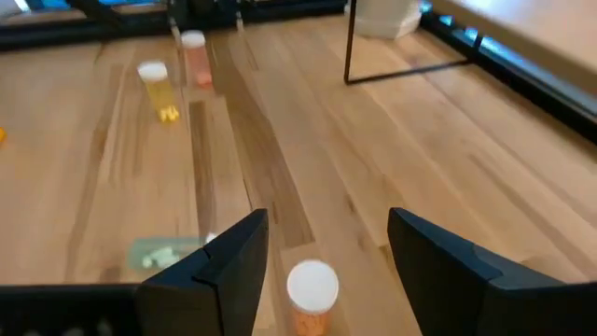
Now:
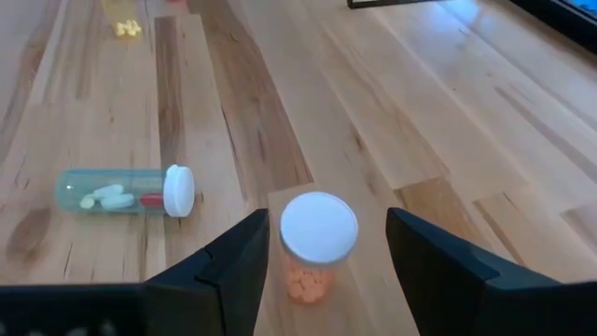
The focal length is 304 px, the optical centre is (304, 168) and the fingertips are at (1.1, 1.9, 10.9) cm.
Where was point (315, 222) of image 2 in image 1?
[311, 283]
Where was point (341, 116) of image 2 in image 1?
[338, 184]
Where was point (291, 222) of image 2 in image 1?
[295, 283]
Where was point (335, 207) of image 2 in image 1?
[326, 273]
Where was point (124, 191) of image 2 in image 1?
[173, 252]
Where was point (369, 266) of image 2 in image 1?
[360, 311]
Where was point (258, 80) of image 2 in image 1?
[271, 155]
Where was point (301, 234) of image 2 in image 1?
[303, 292]
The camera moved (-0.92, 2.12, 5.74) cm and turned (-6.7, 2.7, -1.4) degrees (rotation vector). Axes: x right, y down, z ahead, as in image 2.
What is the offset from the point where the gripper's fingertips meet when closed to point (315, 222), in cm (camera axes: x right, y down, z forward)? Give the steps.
Same point in image 1: (311, 283)
Lens distortion: small
With the camera's turn undone = (311, 283) rotated by (6.7, -2.7, 1.4) degrees = (294, 244)
Shift in y = 244 - 222 = 22 px
Pixels from centre = 244 - 168 = 76 px
Depth = (focal length * move down - pixels from centre * move ahead) / shift = (304 * 2.12 - 76 * 5.74) / 22 = (644.48 - 436.24) / 22 = 208.24 / 22 = 9.5 cm
Right of the camera = (x - centre x) * depth / focal length = (315 - 304) * 9.5 / 304 = 0.3 cm
Down from the camera = (y - centre y) * depth / focal length = (222 - 168) * 9.5 / 304 = 1.7 cm
Offset = (right, down, depth) - fingertips = (0.3, 1.7, 9.5) - (1.1, 1.9, 10.9) = (-0.8, -0.2, -1.4) cm
Is that point where the fingertips would close? yes
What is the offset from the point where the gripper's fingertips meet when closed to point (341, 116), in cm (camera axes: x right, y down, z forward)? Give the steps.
Same point in image 1: (338, 184)
Lens distortion: small
With the camera's turn undone = (338, 184) rotated by (6.7, -2.7, 1.4) degrees = (324, 149)
Shift in y = 149 - 116 = 33 px
Pixels from centre = 149 - 168 = -19 px
Depth = (focal length * move down - pixels from centre * move ahead) / shift = (304 * 2.12 - (-19) * 5.74) / 33 = (644.48 - (-109.06)) / 33 = 753.54 / 33 = 22.8 cm
Right of the camera = (x - centre x) * depth / focal length = (341 - 304) * 22.8 / 304 = 2.8 cm
Down from the camera = (y - centre y) * depth / focal length = (116 - 168) * 22.8 / 304 = -3.9 cm
Offset = (right, down, depth) - fingertips = (2.8, -3.9, 22.8) - (1.1, 1.9, 10.9) = (1.7, -5.8, 11.9) cm
Is that point where the fingertips would close? no
